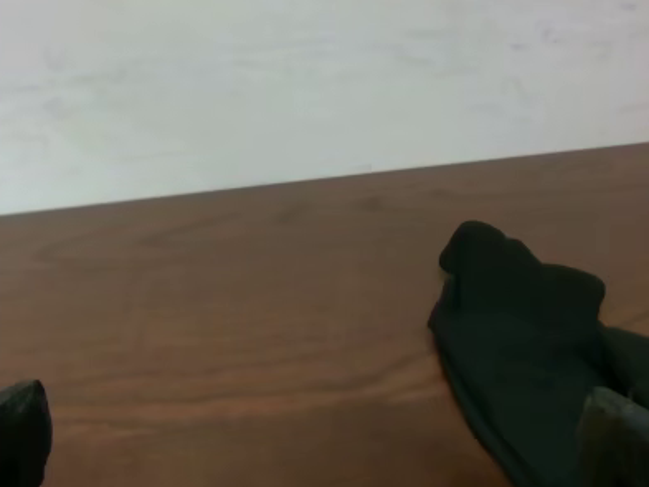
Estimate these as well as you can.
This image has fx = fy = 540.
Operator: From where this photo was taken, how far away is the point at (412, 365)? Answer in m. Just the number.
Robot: 0.354
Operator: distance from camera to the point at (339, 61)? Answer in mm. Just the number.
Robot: 561
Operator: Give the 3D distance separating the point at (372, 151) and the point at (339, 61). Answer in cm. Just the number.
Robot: 10.8
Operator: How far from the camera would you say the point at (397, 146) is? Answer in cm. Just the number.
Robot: 61.6
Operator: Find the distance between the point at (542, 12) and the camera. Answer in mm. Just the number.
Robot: 558
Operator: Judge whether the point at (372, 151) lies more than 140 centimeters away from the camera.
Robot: no
